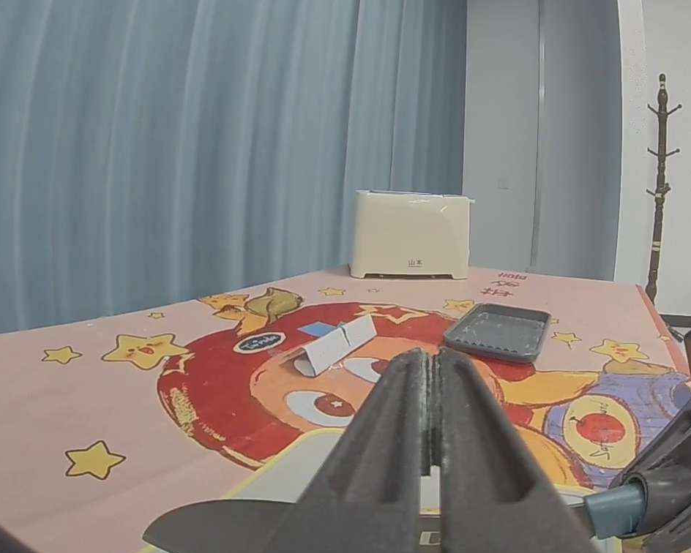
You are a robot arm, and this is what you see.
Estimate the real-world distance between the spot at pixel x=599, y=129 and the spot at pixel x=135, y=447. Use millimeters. 2941 millimeters.
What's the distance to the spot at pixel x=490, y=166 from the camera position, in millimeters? 2683 millimeters.
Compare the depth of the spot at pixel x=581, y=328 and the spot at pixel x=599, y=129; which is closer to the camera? The spot at pixel x=581, y=328.
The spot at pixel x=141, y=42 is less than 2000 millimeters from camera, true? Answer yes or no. Yes.
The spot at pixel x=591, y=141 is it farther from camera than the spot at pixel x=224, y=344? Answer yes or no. Yes.
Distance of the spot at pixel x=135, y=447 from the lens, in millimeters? 239 millimeters.
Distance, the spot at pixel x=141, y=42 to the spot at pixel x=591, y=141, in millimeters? 2731 millimeters.
